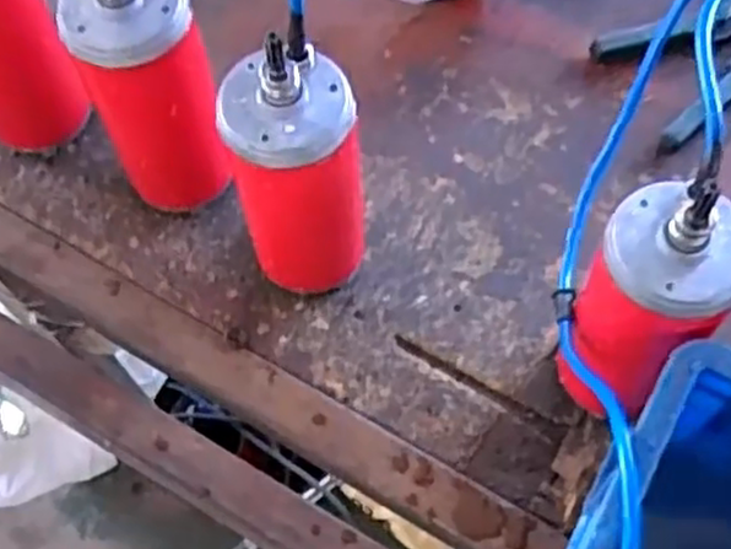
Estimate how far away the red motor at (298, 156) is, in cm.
54.5
